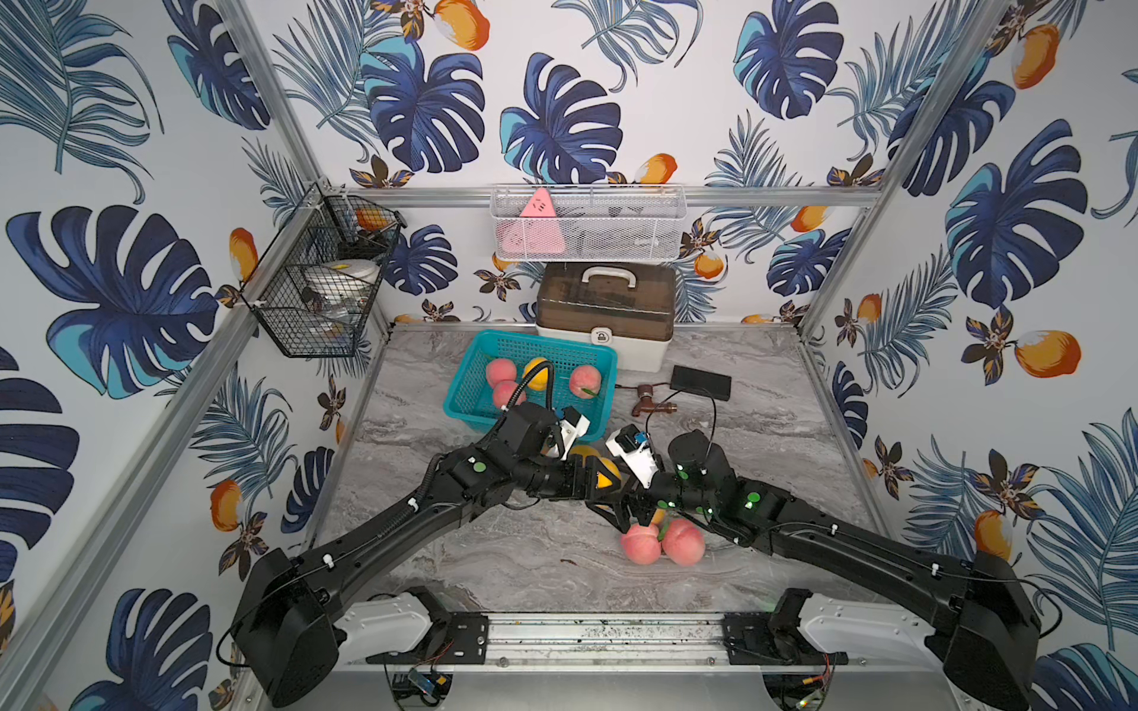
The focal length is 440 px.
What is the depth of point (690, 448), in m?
0.593
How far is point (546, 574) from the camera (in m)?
0.832
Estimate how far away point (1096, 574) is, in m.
0.554
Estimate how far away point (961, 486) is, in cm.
76.0
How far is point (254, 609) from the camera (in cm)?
41.9
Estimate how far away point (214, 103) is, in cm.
68.8
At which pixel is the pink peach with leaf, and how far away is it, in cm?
(502, 369), 105.6 cm
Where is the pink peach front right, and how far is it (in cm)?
(683, 543), 80.0 cm
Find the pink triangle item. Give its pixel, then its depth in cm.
(537, 231), 90.5 cm
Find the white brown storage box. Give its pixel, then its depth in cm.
(628, 304), 109.5 cm
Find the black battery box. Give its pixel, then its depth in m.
(694, 381), 1.100 m
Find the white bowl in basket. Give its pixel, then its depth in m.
(345, 284), 0.816 m
